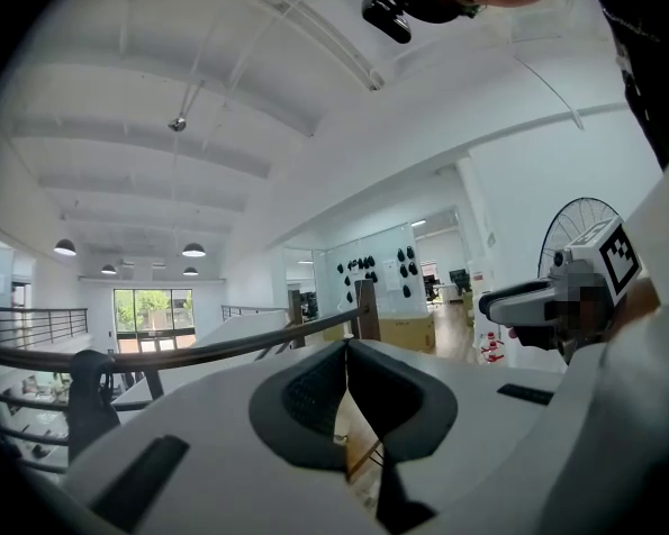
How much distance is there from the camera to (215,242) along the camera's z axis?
5.022 meters

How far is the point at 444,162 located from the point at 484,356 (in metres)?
1.662

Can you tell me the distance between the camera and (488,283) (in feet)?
5.208

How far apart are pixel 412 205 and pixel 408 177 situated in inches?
76.40

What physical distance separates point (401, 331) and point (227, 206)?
467.7 cm

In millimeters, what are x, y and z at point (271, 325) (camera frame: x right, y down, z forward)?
(-917, 846, 2355)

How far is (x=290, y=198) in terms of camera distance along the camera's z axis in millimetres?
2453

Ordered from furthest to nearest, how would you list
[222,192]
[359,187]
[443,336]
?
[222,192]
[443,336]
[359,187]

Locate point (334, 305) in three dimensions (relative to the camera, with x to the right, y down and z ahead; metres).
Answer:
(-0.004, 0.986, 4.388)

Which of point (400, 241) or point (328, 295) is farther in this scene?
point (328, 295)

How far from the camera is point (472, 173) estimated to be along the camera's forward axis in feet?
4.766

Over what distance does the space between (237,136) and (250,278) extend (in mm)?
3048

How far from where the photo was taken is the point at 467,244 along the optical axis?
2.395m

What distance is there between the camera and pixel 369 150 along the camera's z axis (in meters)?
1.494

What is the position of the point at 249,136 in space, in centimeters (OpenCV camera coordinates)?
(-138.2, -204.9, 211.4)

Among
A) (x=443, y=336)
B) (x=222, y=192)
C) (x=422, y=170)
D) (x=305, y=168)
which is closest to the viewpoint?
(x=422, y=170)

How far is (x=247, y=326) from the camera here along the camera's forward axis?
6.943 ft

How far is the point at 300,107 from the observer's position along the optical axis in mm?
1759

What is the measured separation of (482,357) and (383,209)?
3.186 metres

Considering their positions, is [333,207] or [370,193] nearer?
[370,193]

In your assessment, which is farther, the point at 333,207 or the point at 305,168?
the point at 305,168

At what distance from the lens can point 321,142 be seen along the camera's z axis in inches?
78.96

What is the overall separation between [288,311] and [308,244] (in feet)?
6.708
